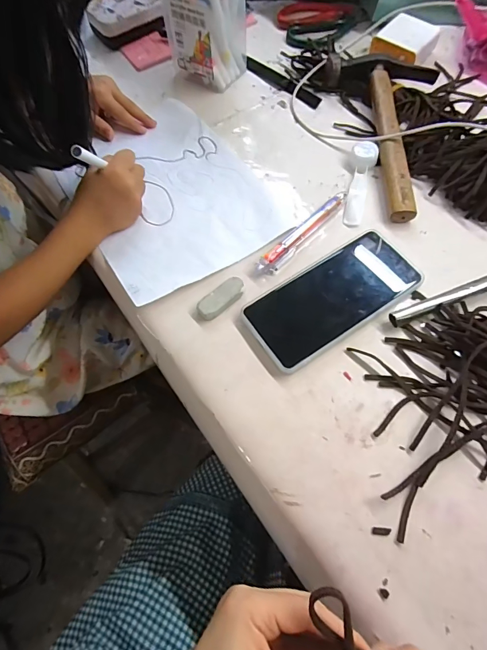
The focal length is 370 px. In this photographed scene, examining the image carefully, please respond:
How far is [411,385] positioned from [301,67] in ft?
1.423

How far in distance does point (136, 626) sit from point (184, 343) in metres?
0.273

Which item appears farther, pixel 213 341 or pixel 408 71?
pixel 408 71

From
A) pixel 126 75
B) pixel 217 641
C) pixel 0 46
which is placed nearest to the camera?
pixel 217 641

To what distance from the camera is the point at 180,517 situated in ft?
1.415

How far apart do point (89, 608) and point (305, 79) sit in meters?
0.661

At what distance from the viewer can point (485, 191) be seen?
374 mm

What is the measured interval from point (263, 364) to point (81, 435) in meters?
0.358

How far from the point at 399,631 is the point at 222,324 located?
0.850 ft

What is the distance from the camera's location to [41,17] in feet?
0.905

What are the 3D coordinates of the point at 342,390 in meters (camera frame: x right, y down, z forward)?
(0.084, 0.056, 0.320)

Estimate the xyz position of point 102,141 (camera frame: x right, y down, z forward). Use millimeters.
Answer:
(-172, -223, 457)

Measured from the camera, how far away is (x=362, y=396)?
316 mm

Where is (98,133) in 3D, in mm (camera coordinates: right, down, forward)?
(-176, -232, 454)

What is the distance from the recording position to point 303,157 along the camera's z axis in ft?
1.456

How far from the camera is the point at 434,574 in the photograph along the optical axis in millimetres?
262

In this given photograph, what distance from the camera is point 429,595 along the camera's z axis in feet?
0.843

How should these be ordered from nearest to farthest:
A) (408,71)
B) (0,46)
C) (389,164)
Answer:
(0,46) → (389,164) → (408,71)

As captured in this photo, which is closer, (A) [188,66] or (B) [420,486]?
(B) [420,486]

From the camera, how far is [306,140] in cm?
45.5

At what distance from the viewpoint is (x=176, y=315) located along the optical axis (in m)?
0.355

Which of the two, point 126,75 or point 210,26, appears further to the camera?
point 126,75
